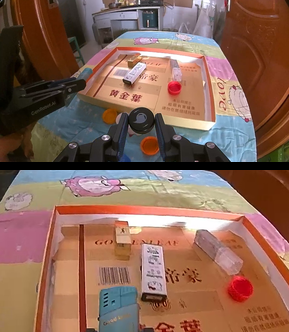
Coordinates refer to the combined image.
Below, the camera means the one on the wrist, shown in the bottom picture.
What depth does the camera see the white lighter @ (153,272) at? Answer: About 0.249 metres
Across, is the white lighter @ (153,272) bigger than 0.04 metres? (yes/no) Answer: No
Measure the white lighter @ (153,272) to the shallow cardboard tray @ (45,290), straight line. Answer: About 0.111 metres
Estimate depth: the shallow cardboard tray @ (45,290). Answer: About 0.220 metres
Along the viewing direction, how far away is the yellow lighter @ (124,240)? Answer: About 0.278 metres
